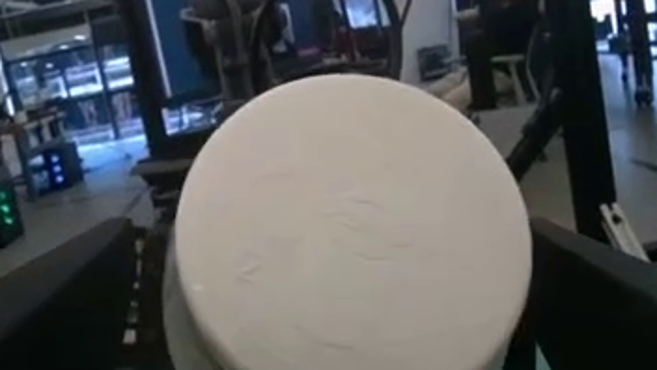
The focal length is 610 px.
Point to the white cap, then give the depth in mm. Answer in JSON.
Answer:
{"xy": [349, 258], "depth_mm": 86}

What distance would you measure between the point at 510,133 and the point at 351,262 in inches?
48.81

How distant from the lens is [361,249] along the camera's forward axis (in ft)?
0.283

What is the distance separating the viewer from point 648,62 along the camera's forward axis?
194.93 inches

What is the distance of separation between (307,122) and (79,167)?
5369 mm

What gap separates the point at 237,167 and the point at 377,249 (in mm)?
23

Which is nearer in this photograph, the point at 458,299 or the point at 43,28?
the point at 458,299

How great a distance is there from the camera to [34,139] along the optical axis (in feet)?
16.111

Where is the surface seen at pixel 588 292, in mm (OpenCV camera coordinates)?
(36, 15, 90)

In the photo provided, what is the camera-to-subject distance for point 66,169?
16.353 feet

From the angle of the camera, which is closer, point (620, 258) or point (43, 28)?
point (620, 258)

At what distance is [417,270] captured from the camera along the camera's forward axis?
87mm

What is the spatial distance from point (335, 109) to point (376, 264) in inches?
0.94

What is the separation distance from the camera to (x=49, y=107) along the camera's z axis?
16.200 ft

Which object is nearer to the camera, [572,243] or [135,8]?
[572,243]

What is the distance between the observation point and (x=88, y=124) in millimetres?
5029

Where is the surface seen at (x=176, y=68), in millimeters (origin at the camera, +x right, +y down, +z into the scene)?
(-294, -225, 1129)

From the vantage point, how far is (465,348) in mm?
85
